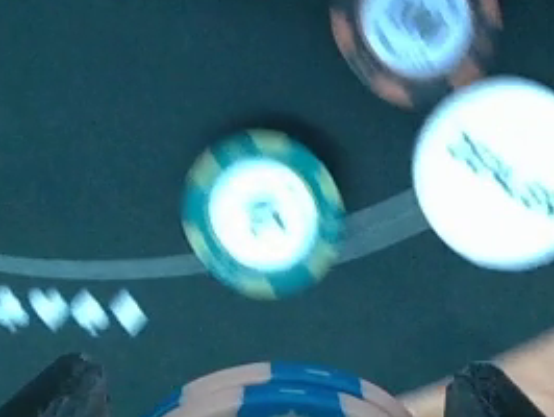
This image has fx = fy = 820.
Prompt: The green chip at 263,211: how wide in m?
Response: 0.039m

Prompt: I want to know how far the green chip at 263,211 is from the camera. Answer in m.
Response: 0.208m

